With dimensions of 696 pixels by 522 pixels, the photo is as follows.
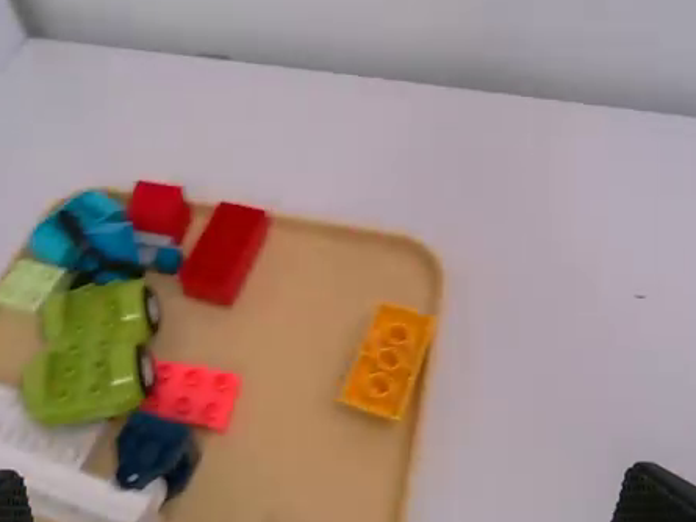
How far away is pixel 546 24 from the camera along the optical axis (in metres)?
0.471

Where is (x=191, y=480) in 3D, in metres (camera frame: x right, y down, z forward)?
(-0.079, 0.111, 0.301)

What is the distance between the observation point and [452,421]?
324 mm

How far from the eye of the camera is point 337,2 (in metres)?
0.494

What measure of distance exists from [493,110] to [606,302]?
7.35 inches

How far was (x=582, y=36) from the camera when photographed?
47.2cm

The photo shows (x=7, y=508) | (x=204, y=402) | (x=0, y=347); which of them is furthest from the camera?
(x=0, y=347)

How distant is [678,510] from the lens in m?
0.080

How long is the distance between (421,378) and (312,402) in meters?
0.062

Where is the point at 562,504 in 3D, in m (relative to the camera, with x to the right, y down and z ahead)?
(0.104, 0.119, 0.297)

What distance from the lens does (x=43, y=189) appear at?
43.5 centimetres

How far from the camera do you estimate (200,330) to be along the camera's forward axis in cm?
35.7

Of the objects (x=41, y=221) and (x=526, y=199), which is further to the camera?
(x=526, y=199)

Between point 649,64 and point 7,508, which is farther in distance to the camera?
point 649,64

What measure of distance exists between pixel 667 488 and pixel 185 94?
0.486 meters

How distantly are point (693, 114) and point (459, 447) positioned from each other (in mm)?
359

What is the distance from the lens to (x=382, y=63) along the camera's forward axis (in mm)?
527

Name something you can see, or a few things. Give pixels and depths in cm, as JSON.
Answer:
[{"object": "orange studded brick", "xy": [387, 361], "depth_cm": 32.4}, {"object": "long red brick", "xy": [226, 252], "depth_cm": 36.6}, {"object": "coral-red studded plate", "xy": [194, 393], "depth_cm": 32.1}]
